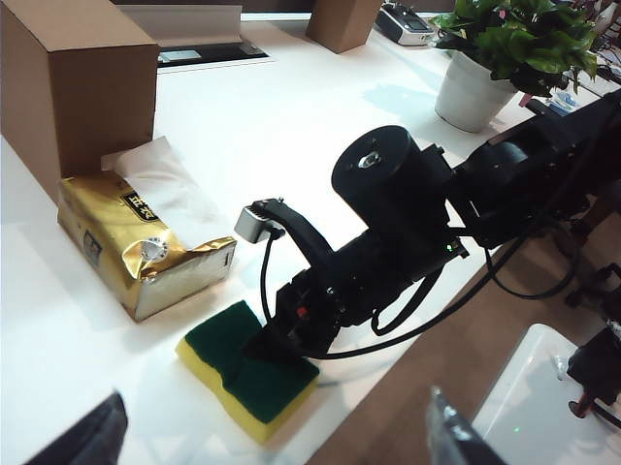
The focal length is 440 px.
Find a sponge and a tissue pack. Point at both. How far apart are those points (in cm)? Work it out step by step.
Sponge: pixel (259, 392), depth ≈ 34.1 cm
Tissue pack: pixel (132, 249), depth ≈ 36.3 cm
Offset in the image plane ≈ 15.4 cm
Depth offset = 36.3 - 34.1 = 2.2 cm
Distance = sqrt(offset in the image plane^2 + depth offset^2) = sqrt(15.4^2 + 2.2^2) = 15.6 cm
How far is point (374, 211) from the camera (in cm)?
28.7
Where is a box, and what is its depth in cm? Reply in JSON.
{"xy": [340, 24], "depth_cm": 98.2}
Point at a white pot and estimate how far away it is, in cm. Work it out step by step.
Position in the image: (471, 99)
Opposite edges: (453, 125), (487, 70)
Size in pixels = sqrt((487 - 453)^2 + (125 - 70)^2) = 65 px
Real size ≈ 13.2 cm
Depth = focal length * real size / size in pixels = 440 * 13.2 / 65 = 89.4 cm
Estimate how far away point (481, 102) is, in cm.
87.5
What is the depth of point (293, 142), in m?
0.68
